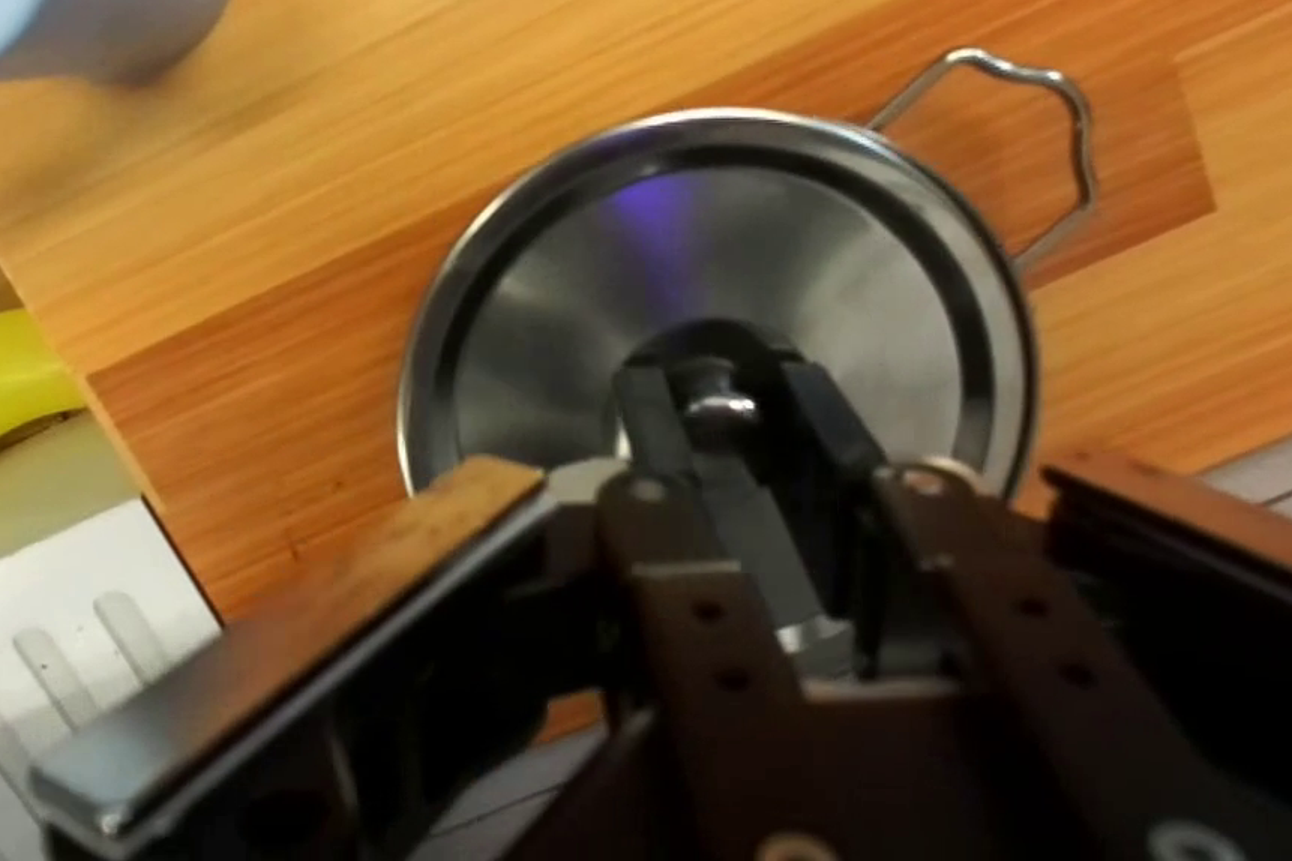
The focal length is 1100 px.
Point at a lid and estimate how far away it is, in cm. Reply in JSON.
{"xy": [752, 218], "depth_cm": 17.7}
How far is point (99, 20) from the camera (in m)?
0.143
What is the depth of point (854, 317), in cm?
18.1
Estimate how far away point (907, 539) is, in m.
0.111
